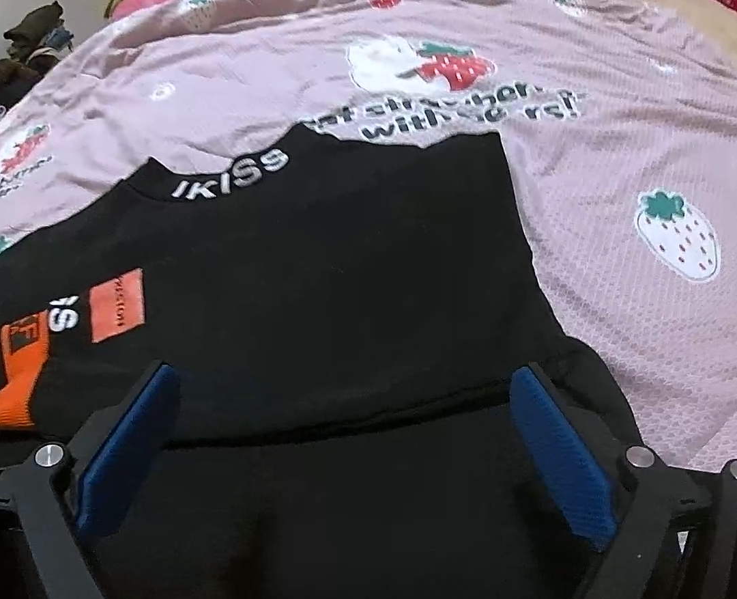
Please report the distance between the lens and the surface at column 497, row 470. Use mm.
149 mm.

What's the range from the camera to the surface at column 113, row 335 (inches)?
8.4 in.

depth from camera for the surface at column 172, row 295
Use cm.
22.7 cm.

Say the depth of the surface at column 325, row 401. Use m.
0.176 m.

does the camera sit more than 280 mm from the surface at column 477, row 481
No.

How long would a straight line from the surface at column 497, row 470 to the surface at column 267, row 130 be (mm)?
311 mm.

